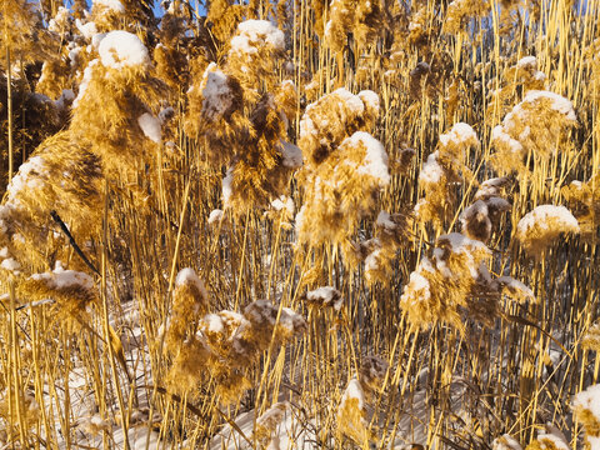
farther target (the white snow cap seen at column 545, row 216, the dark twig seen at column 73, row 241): white snow cap
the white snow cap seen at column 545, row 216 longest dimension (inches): 5.0
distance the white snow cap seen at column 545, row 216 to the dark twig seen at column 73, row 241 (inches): 38.1
